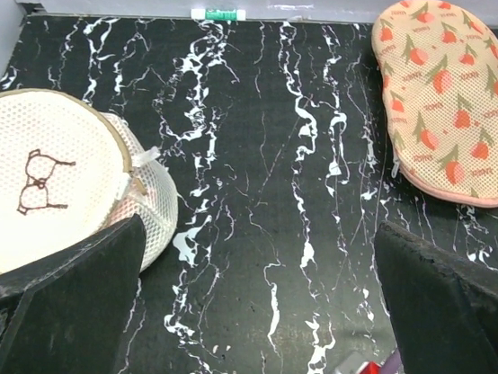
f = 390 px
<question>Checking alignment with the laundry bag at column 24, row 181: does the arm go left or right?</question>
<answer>Left.</answer>
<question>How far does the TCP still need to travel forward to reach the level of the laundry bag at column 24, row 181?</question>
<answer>120 mm.</answer>
